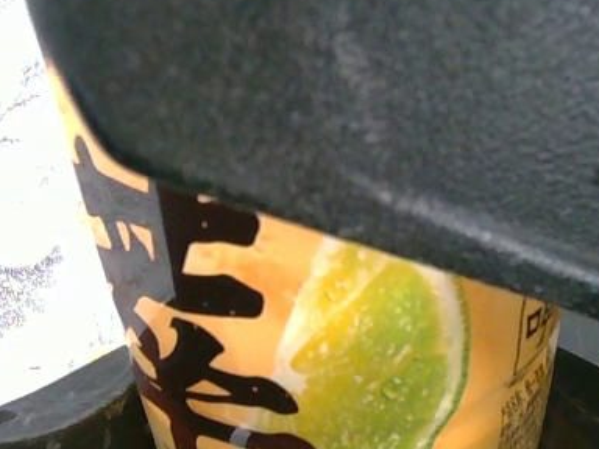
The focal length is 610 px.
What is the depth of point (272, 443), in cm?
7.2
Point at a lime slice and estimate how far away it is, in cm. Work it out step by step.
Position in the image: (373, 351)
Edge pixels: (278, 357), (446, 422)
Size in the image = √((446 - 278)² + (422 - 357)²) = 180 px
Physical size ≈ 2.1 cm
Distance from the camera = focal length · physical size / size in the image = 610 · 2.1 / 180 = 7.1 cm
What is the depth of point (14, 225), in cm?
33.3
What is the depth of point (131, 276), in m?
0.071
